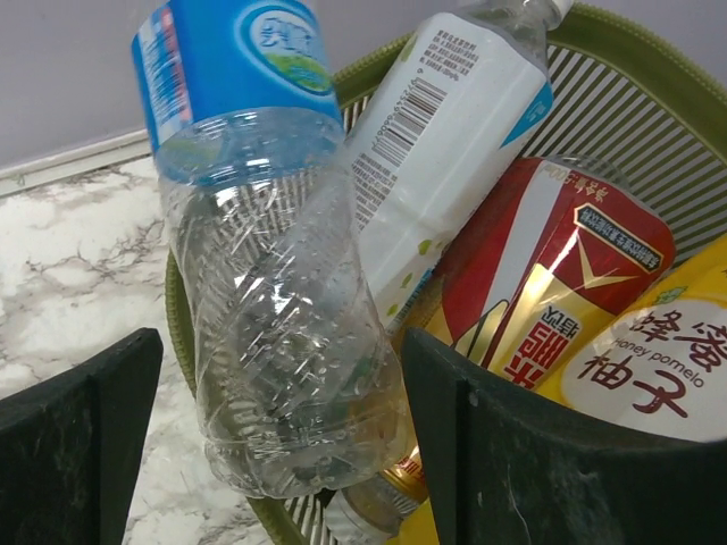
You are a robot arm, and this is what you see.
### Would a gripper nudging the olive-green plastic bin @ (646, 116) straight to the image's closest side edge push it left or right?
Right

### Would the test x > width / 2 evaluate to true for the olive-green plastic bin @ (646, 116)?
Yes

